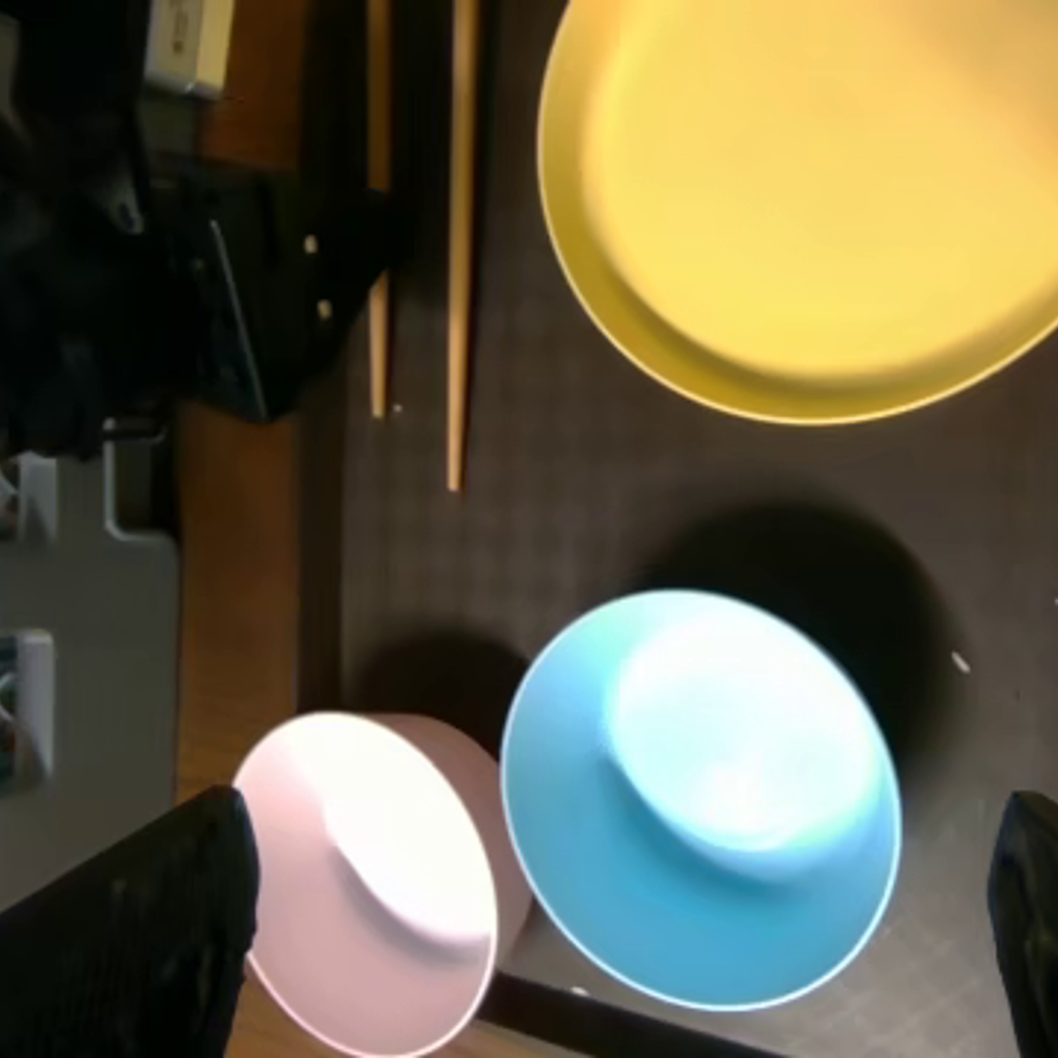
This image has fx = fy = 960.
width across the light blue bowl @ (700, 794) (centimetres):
11.4
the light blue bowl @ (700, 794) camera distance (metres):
0.316
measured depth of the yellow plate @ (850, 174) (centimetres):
28.7
